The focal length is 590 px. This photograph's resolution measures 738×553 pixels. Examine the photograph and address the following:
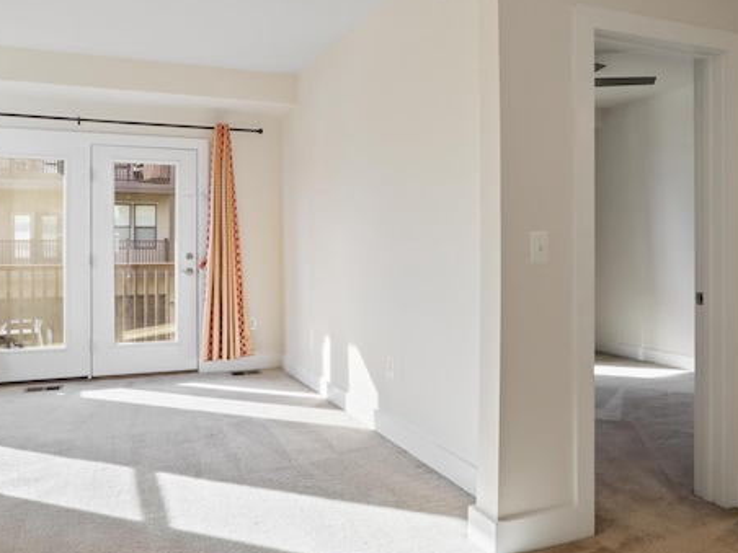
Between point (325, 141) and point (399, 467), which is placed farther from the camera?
point (325, 141)

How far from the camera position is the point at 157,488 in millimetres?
2755

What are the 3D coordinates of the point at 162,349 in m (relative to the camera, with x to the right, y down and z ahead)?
(-1.86, 0.66, 5.17)

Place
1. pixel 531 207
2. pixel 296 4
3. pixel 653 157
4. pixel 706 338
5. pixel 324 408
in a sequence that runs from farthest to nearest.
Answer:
1. pixel 653 157
2. pixel 324 408
3. pixel 296 4
4. pixel 706 338
5. pixel 531 207

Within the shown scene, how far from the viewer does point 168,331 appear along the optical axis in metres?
5.22

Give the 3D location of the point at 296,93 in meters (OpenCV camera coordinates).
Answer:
(-0.63, -1.58, 5.02)

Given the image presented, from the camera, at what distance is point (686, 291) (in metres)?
5.81

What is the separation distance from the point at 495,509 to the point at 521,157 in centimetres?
132

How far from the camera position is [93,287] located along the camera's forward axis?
4.90 m

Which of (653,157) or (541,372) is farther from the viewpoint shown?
(653,157)

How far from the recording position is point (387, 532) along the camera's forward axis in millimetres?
2424

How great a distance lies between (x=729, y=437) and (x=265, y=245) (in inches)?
151

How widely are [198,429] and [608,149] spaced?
5303 mm

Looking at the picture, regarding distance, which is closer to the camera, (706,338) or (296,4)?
(706,338)

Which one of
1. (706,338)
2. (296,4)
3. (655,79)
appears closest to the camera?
(706,338)

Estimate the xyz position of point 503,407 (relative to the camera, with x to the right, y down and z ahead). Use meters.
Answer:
(0.50, 0.49, 2.28)

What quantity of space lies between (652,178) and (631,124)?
2.13ft

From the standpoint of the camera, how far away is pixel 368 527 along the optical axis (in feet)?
8.06

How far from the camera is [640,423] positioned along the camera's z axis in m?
4.03

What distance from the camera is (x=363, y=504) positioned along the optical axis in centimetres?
267

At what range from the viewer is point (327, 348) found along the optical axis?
14.8ft

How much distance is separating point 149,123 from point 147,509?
3.56 metres

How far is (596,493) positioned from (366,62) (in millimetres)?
2765
